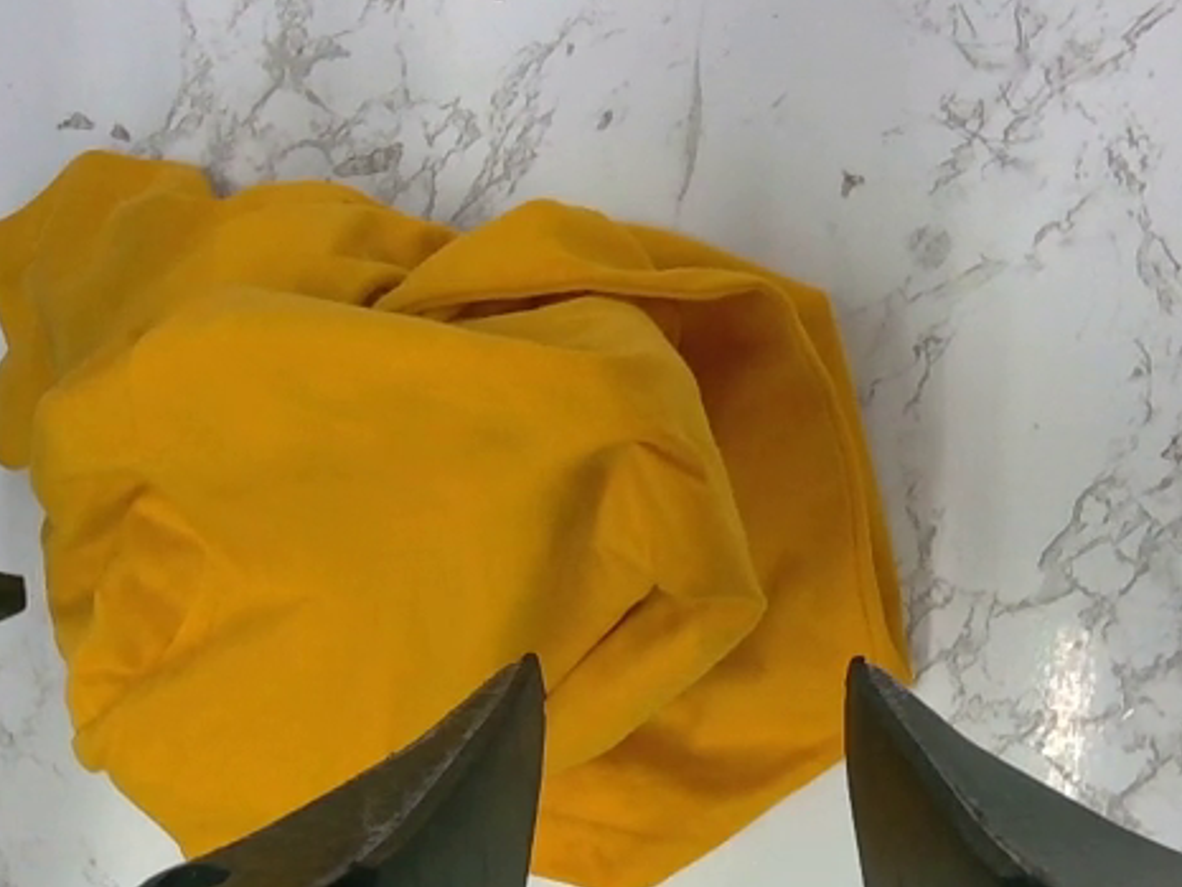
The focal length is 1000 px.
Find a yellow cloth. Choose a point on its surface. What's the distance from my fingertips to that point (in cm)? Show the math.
Where the fingertips would meet: at (691, 688), depth ~ 14.9 cm
Yellow cloth: at (362, 456), depth ~ 23.0 cm
Forward = object depth - fingertip depth = 23.0 - 14.9 = 8.1 cm
Right of the fingertips ~ -7.7 cm
Down from the fingertips ~ -4.2 cm
Total distance = sqrt(forward**2 + right**2 + down**2) = sqrt(8.1**2 + (-7.7)**2 + (-4.2)**2) = 11.9 cm
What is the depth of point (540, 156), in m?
0.329
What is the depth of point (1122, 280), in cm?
28.9
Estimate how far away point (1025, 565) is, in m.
0.295
